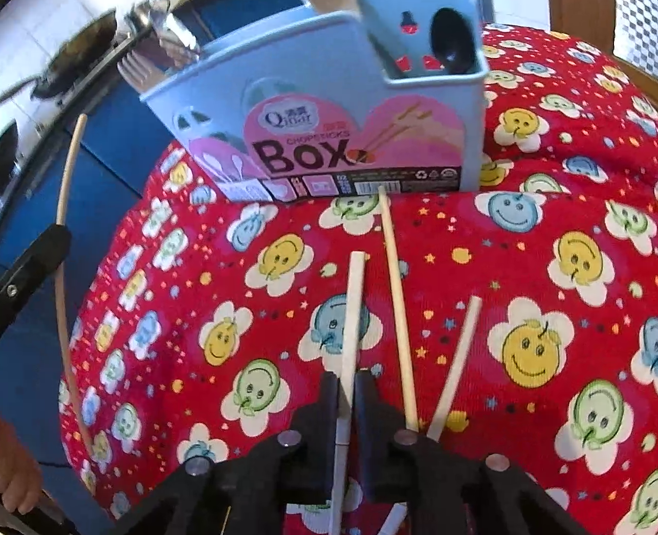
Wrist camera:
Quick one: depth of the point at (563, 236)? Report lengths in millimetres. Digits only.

113

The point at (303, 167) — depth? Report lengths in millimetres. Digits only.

164

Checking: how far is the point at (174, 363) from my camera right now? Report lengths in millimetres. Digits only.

170

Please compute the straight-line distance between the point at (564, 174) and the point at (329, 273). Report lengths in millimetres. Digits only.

164

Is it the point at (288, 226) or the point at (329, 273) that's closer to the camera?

point at (329, 273)

